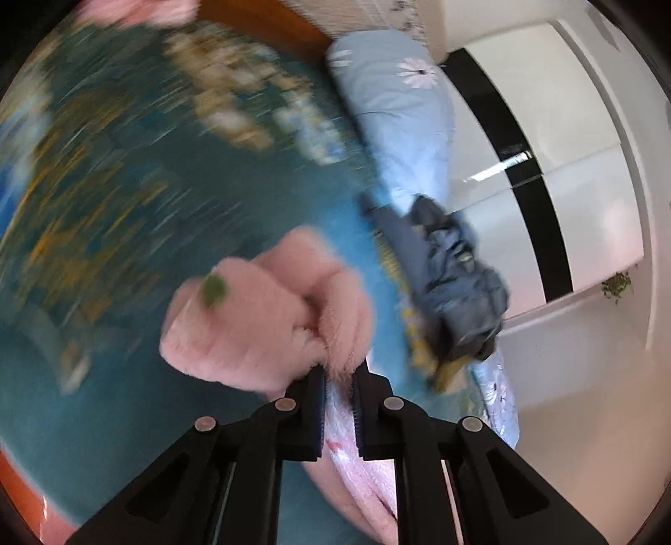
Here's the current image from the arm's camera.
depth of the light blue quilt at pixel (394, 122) 600 millimetres
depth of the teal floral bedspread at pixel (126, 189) 133 millimetres
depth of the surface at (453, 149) 1458 millimetres
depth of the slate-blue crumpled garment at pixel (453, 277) 378 millimetres
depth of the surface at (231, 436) 66 millimetres
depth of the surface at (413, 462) 52 millimetres
